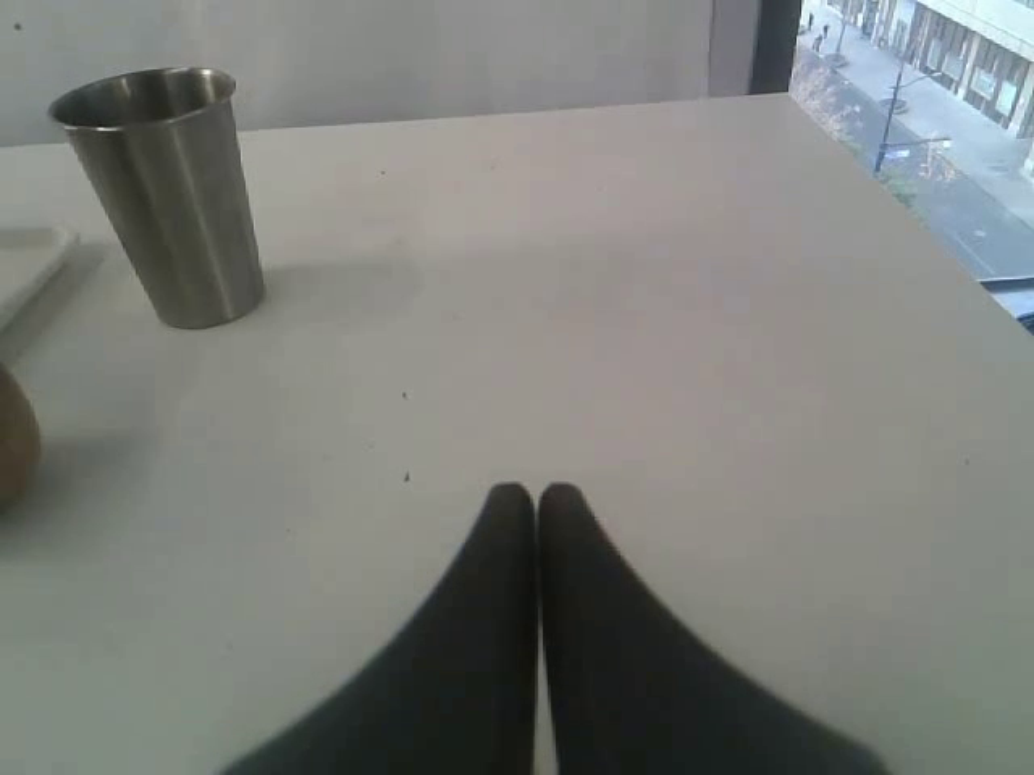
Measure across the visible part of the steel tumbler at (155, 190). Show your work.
Real size ≈ 13.4 cm
Opposite edges: (138, 71), (175, 327)
Size in pixels = sqrt((175 - 138)^2 + (327 - 71)^2) = 259 px
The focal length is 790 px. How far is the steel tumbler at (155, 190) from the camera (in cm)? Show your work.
Depth = focal length * real size / size in pixels = 790 * 13.4 / 259 = 40.9 cm
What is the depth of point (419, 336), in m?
0.428
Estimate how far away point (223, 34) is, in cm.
72.4
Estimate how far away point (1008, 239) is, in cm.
178.8
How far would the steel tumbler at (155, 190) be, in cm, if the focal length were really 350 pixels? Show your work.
Depth = focal length * real size / size in pixels = 350 * 13.4 / 259 = 18.1 cm
